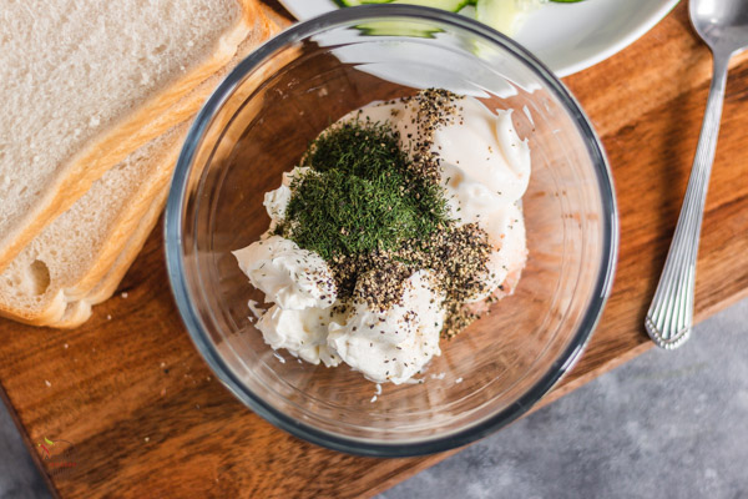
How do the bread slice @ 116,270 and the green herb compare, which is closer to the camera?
The green herb
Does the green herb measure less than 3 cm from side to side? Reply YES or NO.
NO
